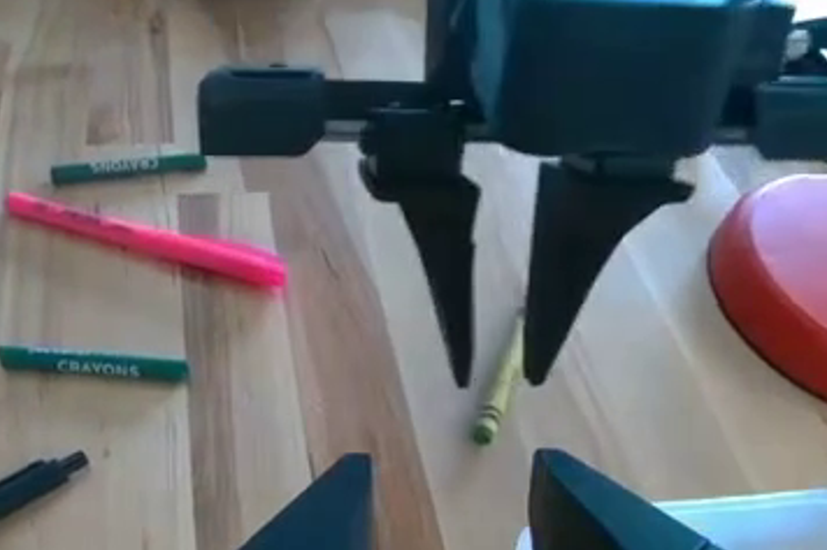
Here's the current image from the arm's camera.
Cutting the photo along a vertical line between the green crayon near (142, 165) and the thin yellow-green pencil near (505, 377), which half, left or right, would the thin yellow-green pencil near (505, 377) end up in? Right.
Pick the item nearer the photo's left edge: the thin yellow-green pencil near (505, 377) or the green crayon? The green crayon.
After giving the photo a quarter turn to the left, is the gripper above or below the green crayon-like pencil near (54, 360)? Above.
